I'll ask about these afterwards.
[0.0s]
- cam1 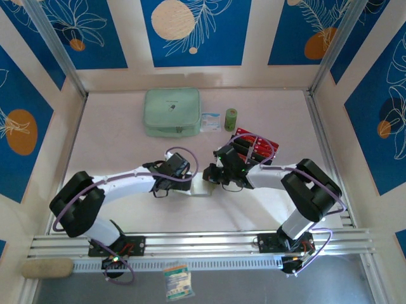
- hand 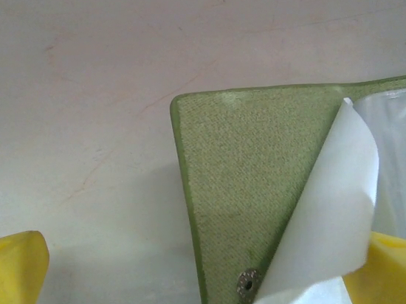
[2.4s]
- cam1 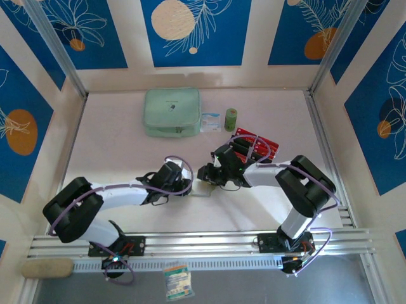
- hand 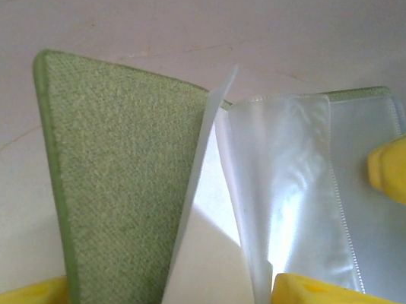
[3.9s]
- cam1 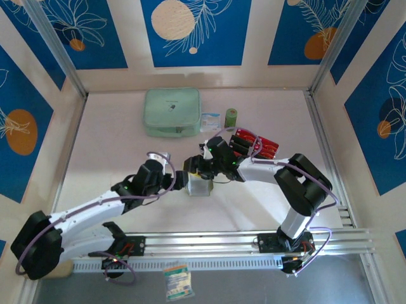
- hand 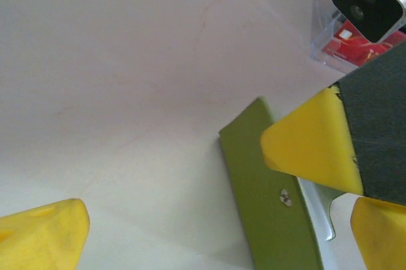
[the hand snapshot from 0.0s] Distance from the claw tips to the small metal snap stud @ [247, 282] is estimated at 2.6 centimeters.
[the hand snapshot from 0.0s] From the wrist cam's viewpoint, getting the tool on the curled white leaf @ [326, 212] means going up.
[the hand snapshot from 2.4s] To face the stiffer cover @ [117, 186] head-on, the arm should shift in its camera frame up.
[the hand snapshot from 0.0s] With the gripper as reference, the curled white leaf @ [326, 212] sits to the right.
